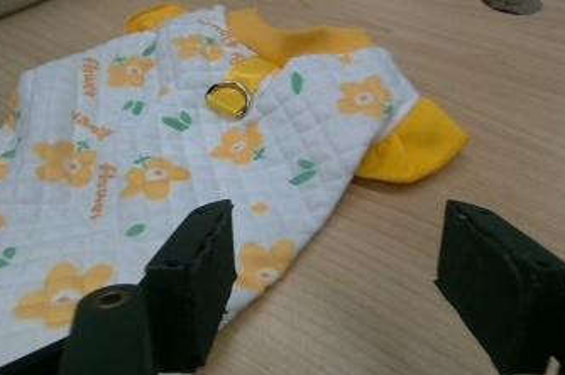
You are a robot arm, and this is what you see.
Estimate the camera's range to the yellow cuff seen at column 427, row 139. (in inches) 6.9in.
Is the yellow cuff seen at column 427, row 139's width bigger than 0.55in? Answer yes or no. Yes.
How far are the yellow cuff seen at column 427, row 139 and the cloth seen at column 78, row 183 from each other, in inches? 6.5in.
